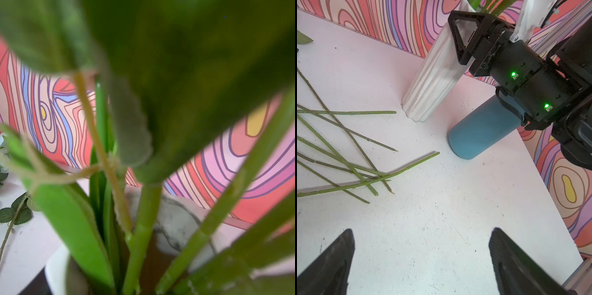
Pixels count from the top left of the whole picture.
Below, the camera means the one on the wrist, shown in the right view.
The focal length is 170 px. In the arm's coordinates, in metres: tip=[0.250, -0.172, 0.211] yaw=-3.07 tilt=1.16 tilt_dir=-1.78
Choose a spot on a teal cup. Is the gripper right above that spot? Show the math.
Teal cup: pixel (479, 130)
Spot straight below the gripper: (348, 256)
Gap right in the image ≈ 0.213 m
Gap up in the image ≈ 0.228 m
Image right, in the arm's axes = (cos(yaw), sin(yaw)) = (cos(-3.07), sin(-3.07)) = (-0.997, -0.072)
Image up, in the arm's axes = (-sin(yaw), cos(yaw)) = (0.072, -0.997)
Move = gap right * image right + gap up * image up = 0.213 * (-0.997, -0.072) + 0.228 * (0.072, -0.997) = (-0.196, -0.243) m
Goal = tip + move = (0.250, -0.172) + (-0.196, -0.243) = (0.054, -0.415) m
Length of the move = sqrt((-0.196)^2 + (-0.243)^2) = 0.312 m
Lined up (within 0.02 m)? 0.312 >= 0.02, so no
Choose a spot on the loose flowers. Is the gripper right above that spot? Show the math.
Loose flowers: pixel (313, 143)
Spot straight below the gripper: (348, 256)
Gap right in the image ≈ -0.093 m
Gap up in the image ≈ 0.148 m
Image right, in the arm's axes = (cos(yaw), sin(yaw)) = (cos(-3.07), sin(-3.07)) = (-0.997, -0.072)
Image up, in the arm's axes = (-sin(yaw), cos(yaw)) = (0.072, -0.997)
Move = gap right * image right + gap up * image up = -0.093 * (-0.997, -0.072) + 0.148 * (0.072, -0.997) = (0.103, -0.141) m
Goal = tip + move = (0.250, -0.172) + (0.103, -0.141) = (0.353, -0.313) m
Length of the move = sqrt(0.103^2 + (-0.141)^2) = 0.175 m
Lined up (within 0.02 m)? 0.175 >= 0.02, so no
